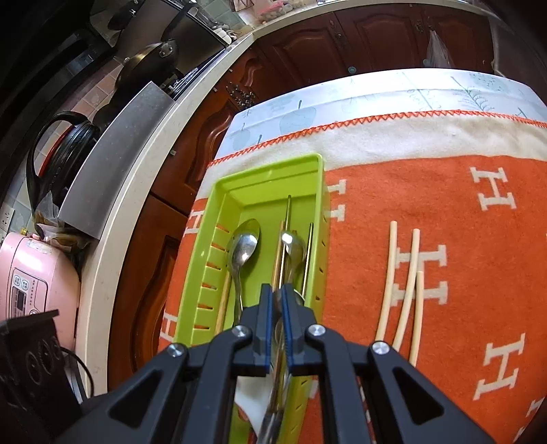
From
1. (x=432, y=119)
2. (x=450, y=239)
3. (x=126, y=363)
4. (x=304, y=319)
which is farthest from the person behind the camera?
(x=126, y=363)

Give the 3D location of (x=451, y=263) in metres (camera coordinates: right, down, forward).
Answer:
(0.130, 0.021, 0.112)

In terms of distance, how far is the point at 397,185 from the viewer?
0.158 m

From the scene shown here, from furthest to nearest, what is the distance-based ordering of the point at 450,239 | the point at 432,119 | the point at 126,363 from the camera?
the point at 126,363
the point at 432,119
the point at 450,239

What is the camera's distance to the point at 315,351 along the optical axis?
72 millimetres

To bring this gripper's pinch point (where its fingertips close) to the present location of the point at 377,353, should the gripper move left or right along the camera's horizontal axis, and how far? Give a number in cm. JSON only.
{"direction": "right", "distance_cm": 3.7}

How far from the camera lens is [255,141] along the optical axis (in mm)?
297

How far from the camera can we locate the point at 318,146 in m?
0.220

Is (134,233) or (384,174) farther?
(134,233)

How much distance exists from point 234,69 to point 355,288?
2.231 ft

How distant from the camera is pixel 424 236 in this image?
0.131 meters

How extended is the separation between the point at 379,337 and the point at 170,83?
855 mm

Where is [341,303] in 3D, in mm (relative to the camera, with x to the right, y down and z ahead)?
(51, 51, 146)

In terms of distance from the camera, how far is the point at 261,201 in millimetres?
225

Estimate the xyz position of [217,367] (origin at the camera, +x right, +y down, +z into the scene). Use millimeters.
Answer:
(-19, 45, 59)

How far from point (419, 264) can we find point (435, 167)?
3.69 inches

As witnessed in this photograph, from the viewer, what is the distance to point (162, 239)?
33.1 centimetres

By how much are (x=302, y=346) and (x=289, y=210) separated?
14.2 cm

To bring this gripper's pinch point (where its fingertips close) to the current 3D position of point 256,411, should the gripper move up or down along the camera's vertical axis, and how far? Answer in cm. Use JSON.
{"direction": "down", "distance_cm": 9.8}

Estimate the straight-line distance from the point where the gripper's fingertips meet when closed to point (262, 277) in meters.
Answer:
0.060

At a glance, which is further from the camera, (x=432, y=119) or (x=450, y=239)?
(x=432, y=119)

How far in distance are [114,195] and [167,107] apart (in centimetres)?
23.7

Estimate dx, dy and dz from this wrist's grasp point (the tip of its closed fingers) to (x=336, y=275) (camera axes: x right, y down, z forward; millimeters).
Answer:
(48, -5, 28)

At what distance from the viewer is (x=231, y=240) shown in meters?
0.209

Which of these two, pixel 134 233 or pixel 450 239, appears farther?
pixel 134 233

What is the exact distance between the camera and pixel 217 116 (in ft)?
1.467

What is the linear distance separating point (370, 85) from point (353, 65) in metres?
0.673
